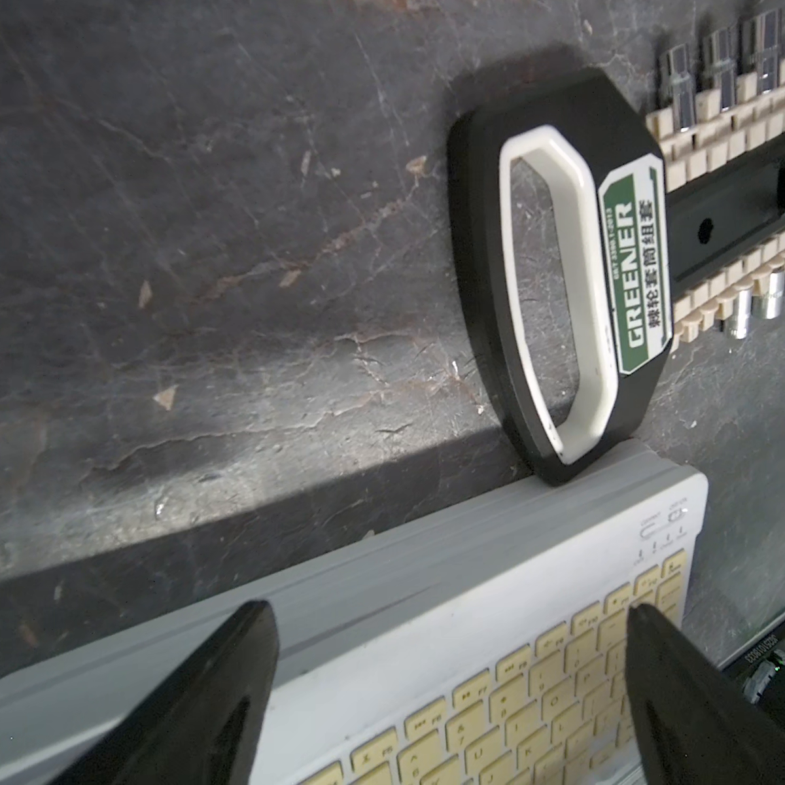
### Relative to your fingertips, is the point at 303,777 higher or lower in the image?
lower

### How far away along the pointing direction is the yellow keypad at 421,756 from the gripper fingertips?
about 0.012 metres

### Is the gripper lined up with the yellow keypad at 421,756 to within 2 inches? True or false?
false

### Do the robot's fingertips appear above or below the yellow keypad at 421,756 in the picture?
above

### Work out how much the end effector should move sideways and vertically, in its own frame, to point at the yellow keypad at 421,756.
0.008 metres to the left, 0.075 metres down

